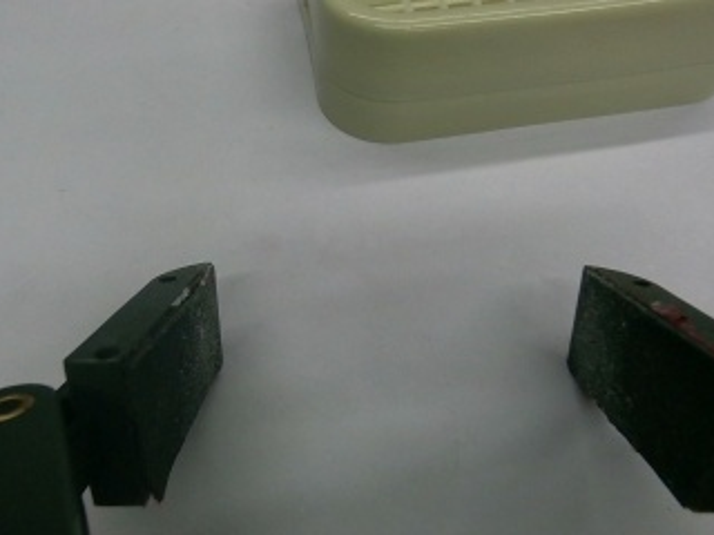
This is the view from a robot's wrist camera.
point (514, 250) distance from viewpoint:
4.6in
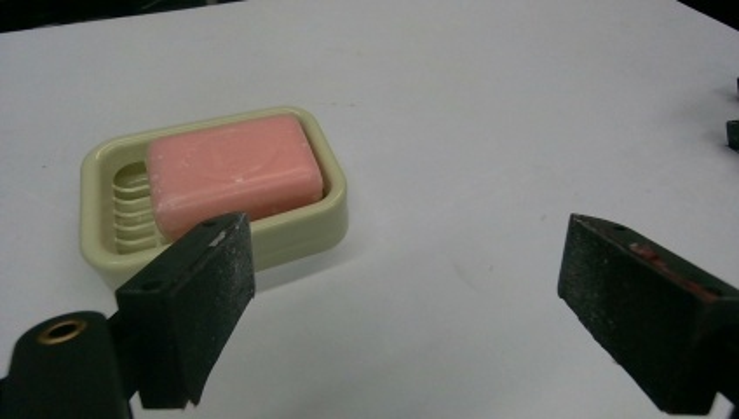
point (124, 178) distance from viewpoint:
8.0in
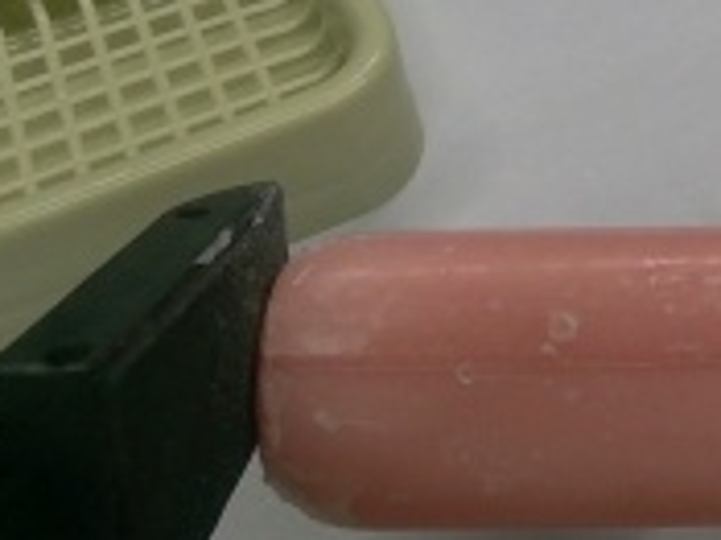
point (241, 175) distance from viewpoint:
6.8in
